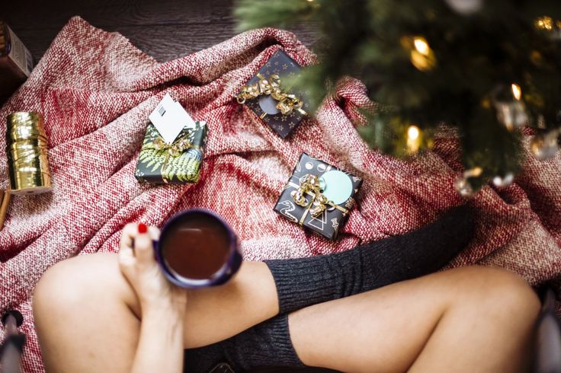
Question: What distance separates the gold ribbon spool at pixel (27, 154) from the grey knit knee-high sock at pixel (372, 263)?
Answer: 57.1 cm

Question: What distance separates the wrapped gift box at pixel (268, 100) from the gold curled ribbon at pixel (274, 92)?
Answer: 1.8 cm

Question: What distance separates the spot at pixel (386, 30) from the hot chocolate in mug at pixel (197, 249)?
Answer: 37.5 cm

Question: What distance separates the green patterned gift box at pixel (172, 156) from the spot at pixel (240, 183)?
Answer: 12.7 cm

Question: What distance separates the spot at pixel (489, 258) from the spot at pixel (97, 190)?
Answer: 63.9 cm

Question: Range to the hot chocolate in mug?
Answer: 88.5 cm

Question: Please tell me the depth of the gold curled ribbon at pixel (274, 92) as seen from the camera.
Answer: 110.4 cm

